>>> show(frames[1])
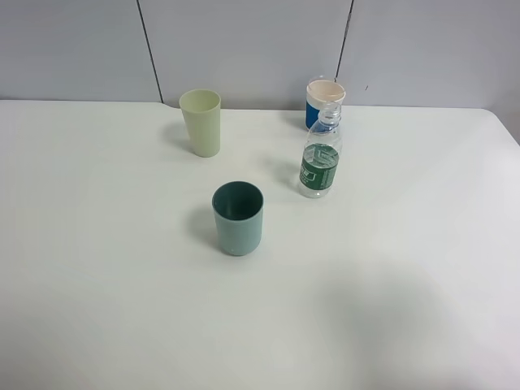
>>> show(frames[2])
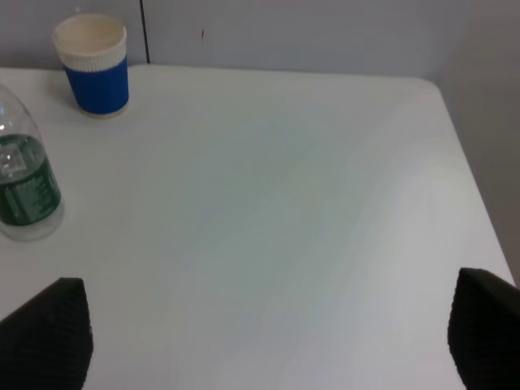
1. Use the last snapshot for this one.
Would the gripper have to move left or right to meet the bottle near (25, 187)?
left
